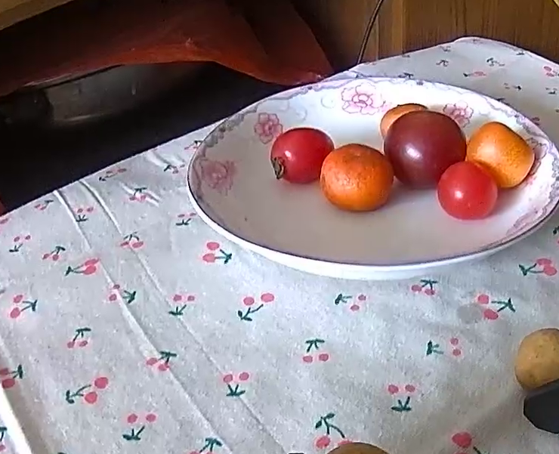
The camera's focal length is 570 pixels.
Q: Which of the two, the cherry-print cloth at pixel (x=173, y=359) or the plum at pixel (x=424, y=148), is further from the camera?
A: plum
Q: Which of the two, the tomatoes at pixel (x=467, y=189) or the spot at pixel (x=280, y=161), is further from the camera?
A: spot at pixel (x=280, y=161)
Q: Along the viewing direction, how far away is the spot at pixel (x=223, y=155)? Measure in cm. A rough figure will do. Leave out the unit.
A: 30
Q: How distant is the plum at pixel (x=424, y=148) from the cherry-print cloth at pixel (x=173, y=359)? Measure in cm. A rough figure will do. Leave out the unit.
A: 15
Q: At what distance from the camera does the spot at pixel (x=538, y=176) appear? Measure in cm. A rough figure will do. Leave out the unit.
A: 25
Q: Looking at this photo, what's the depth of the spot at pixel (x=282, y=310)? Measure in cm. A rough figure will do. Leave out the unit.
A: 24
